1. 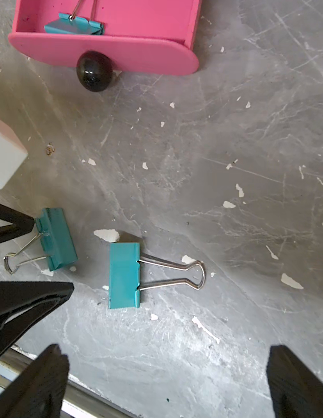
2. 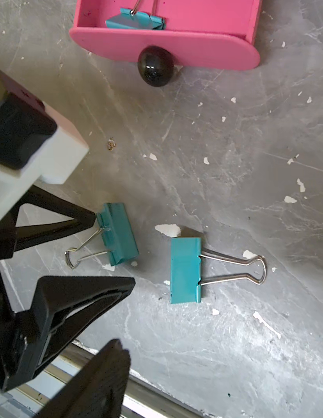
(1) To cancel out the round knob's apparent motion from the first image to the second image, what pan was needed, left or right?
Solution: right
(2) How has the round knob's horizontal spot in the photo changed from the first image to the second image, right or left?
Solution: right
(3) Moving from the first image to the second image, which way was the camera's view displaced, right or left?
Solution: left
